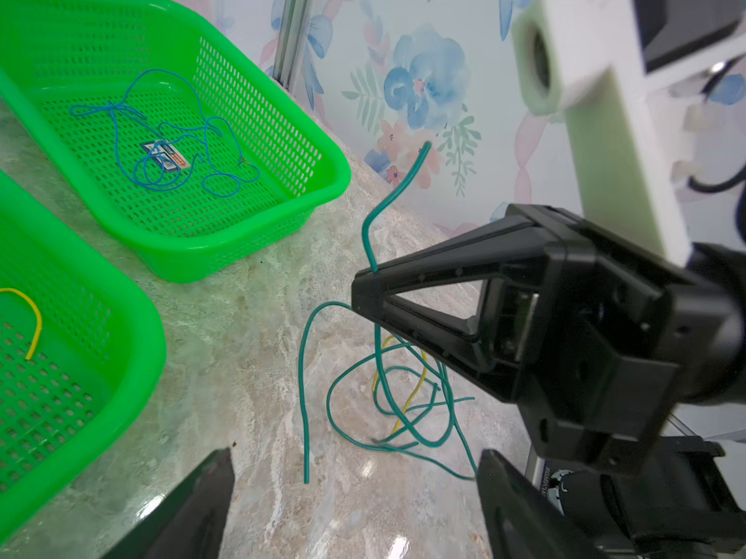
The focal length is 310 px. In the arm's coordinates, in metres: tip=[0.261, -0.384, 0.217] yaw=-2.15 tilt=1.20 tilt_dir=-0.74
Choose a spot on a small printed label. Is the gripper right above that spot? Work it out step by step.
Small printed label: at (172, 161)
Going straight down, the gripper lands at: (258, 522)
Error right in the image ≈ -0.175 m
Error up in the image ≈ 0.342 m
Image right, in the arm's axes = (cos(yaw), sin(yaw)) = (cos(-2.15), sin(-2.15)) = (-0.547, -0.837)
Image up, in the arm's axes = (-sin(yaw), cos(yaw)) = (0.837, -0.547)
Move = error right · image right + error up · image up = -0.175 · (-0.547, -0.837) + 0.342 · (0.837, -0.547) = (0.382, -0.041) m
New position = tip + move = (0.261, -0.384) + (0.382, -0.041) = (0.643, -0.425) m
Length of the move = √(0.382² + (-0.041)²) = 0.384 m
Lined up (within 0.02 m)? 0.384 ≥ 0.02, so no
